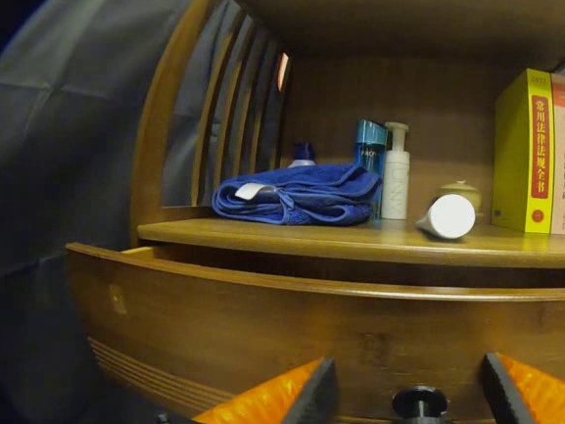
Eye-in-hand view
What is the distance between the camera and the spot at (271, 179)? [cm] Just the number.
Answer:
39.7
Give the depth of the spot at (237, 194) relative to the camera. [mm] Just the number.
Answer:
372
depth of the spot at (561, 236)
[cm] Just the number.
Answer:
27.3
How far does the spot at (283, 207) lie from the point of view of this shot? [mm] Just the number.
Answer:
343
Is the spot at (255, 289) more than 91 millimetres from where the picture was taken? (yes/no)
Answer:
Yes
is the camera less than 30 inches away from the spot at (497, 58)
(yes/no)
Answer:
Yes
